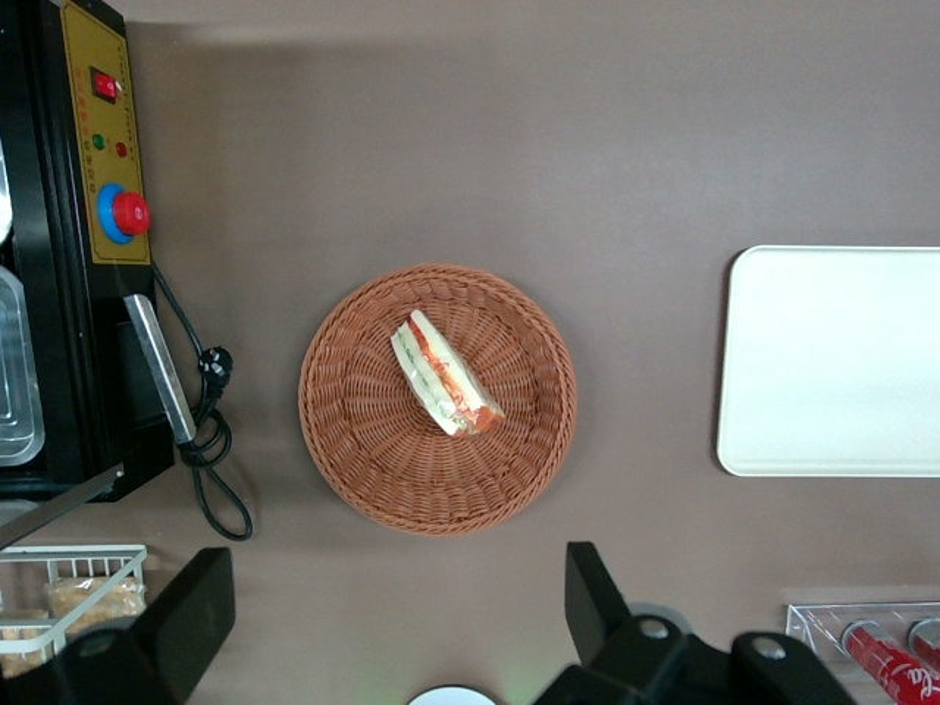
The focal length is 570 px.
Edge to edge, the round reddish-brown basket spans 29.3 cm.
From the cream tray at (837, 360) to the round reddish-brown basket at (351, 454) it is 56.4 cm.
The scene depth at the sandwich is 54.8 cm.
